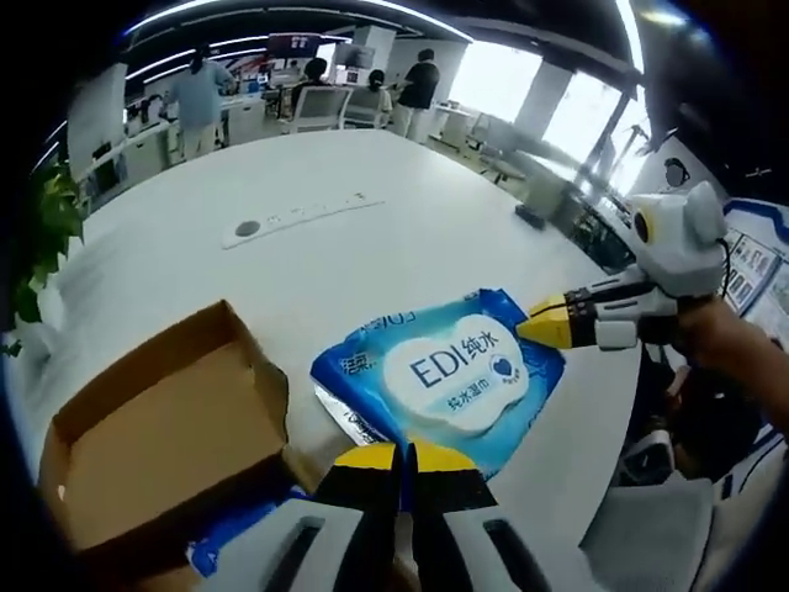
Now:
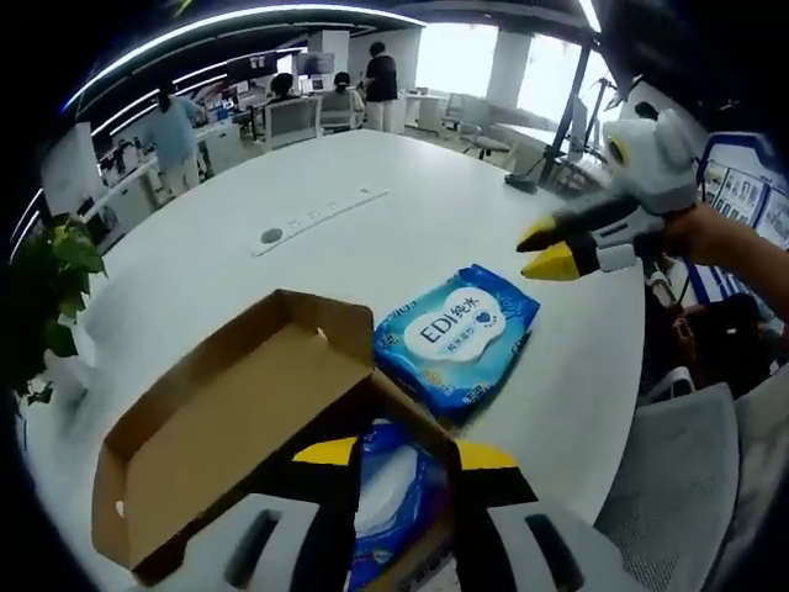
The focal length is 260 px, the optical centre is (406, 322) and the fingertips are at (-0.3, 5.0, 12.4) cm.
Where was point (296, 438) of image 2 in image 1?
[201, 496]
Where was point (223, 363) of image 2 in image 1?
[160, 371]
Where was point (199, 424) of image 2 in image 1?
[128, 435]
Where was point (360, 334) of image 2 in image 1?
[277, 400]
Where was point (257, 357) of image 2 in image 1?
[190, 374]
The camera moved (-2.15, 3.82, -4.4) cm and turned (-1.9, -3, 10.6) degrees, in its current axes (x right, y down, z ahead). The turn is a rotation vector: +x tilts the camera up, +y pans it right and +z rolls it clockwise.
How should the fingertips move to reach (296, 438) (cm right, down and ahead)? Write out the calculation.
Match in image 1: (201, 496)
Lens distortion: too large to triangulate
Depth ≈ 13.0 cm
Right of the camera ≈ -6.4 cm
Down from the camera ≈ 6.7 cm
From the fingertips = (right, down, depth) - fingertips = (-6.4, 6.7, 13.0) - (-0.3, 5.0, 12.4) = (-6.1, 1.7, 0.6) cm
Is that point where the fingertips would close? no
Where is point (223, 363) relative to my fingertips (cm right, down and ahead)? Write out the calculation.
Match in image 1: (160, 371)
Lens distortion: too large to triangulate
Depth ≈ 21.7 cm
Right of the camera ≈ -18.8 cm
Down from the camera ≈ 4.2 cm
From the fingertips = (right, down, depth) - fingertips = (-18.8, 4.2, 21.7) - (-0.3, 5.0, 12.4) = (-18.5, -0.8, 9.3) cm
Is that point where the fingertips would close? no
